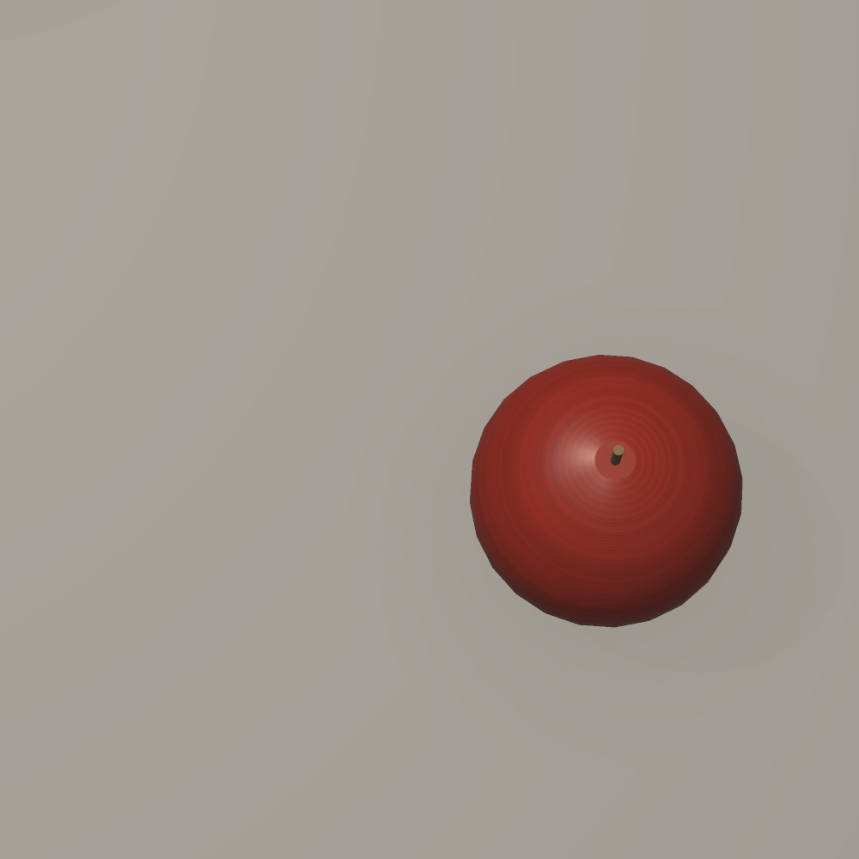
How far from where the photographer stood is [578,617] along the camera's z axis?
651 mm

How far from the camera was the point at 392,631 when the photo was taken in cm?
68.7

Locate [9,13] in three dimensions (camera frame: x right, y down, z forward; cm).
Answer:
(-11.8, -11.7, 73.1)

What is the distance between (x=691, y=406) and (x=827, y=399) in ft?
0.23

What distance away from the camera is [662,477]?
634 mm

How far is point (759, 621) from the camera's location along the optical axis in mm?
689

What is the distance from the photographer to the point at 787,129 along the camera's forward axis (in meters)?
0.72

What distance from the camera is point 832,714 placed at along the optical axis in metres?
0.68

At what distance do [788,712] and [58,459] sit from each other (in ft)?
0.67

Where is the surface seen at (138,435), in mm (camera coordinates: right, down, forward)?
(-78, 2, 700)

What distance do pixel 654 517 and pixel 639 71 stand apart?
0.506ft

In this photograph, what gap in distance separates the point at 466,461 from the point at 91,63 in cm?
15.5

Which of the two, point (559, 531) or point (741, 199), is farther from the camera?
point (741, 199)

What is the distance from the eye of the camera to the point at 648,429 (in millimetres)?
637

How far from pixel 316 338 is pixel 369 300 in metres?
0.02

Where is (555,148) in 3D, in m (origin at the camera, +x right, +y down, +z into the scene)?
(0.035, -0.078, 0.722)

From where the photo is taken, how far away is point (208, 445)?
2.295ft

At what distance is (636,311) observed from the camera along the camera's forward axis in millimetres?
710

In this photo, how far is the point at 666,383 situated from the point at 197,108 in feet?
0.54

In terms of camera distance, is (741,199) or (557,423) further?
(741,199)
